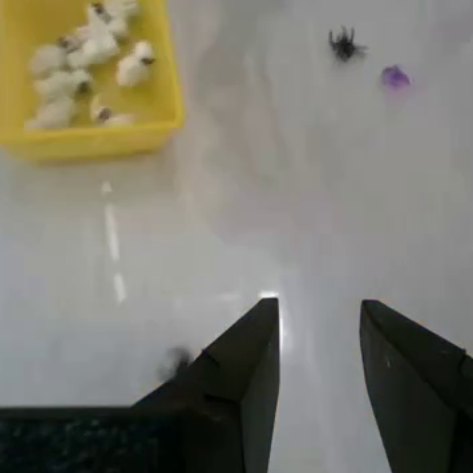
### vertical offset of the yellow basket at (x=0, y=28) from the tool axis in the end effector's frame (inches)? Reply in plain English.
Looks like 3.6 inches up.

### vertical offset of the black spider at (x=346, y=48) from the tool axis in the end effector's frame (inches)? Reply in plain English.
Looks like 3.4 inches up.

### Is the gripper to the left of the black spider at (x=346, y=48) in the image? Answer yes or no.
Yes.

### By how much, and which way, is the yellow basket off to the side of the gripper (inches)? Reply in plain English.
Roughly 7.5 inches left.

